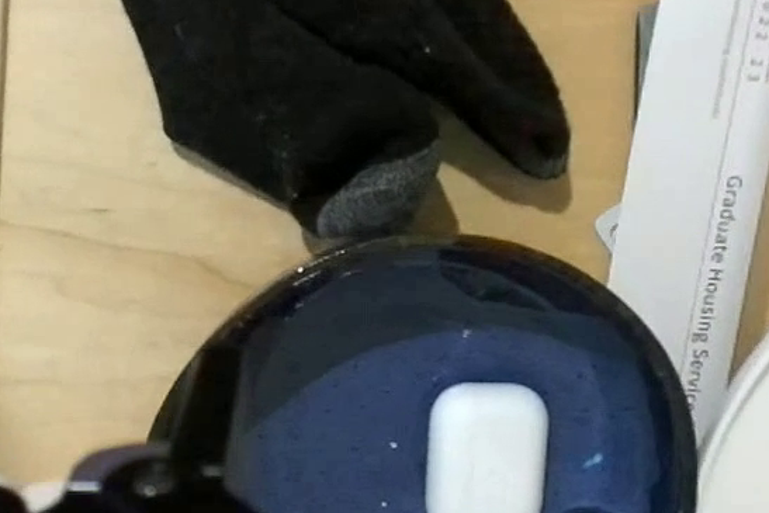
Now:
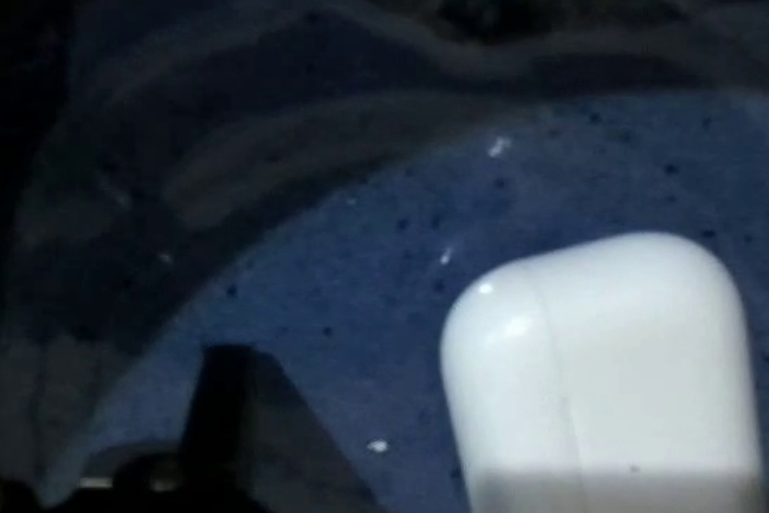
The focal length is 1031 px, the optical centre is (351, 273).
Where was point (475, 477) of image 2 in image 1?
[431, 467]
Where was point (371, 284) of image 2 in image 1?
[409, 375]
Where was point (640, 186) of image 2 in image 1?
[520, 364]
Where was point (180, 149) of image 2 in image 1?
[359, 307]
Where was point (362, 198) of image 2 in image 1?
[416, 341]
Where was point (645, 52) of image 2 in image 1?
[531, 317]
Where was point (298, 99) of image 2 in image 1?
[406, 300]
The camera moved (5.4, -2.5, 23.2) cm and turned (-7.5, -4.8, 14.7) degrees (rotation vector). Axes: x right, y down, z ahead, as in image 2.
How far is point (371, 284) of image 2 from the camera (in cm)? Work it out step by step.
Same point in image 1: (409, 375)
Lens distortion: small
With the camera's turn undone = (409, 375) rotated by (7.5, 4.8, -14.7) degrees = (502, 212)
Disparity in x = 502 - 371 = 131 px
Pixels from centre = 502 - 351 = 151 px
Depth = (focal length × move right - pixels from centre × move ahead) / disparity = (1031 × 5.4 - 151 × 23.2) / 131 = (5567.4 - 3503.2) / 131 = 2064.2 / 131 = 15.8 cm
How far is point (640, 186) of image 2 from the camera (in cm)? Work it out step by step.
Same point in image 1: (520, 364)
Lens distortion: small
With the camera's turn undone = (520, 364) rotated by (7.5, 4.8, -14.7) degrees = (610, 173)
Disparity in x = 610 - 640 = -30 px
Pixels from centre = 610 - 351 = 259 px
Depth = (focal length × move right - pixels from centre × move ahead) / disparity = (1031 × 5.4 - 259 × 23.2) / (-30) = (5567.4 - 6008.8) / (-30) = -441.4 / (-30) = 14.7 cm
